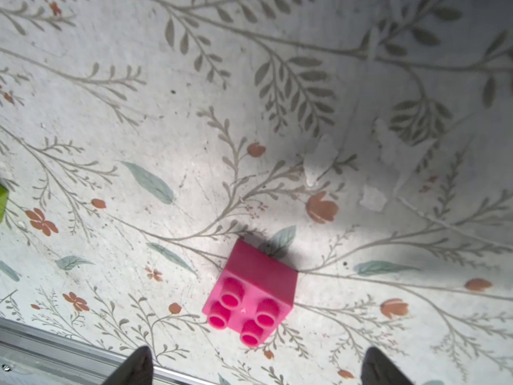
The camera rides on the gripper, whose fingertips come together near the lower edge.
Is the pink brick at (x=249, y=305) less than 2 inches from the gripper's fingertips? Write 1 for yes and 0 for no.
1

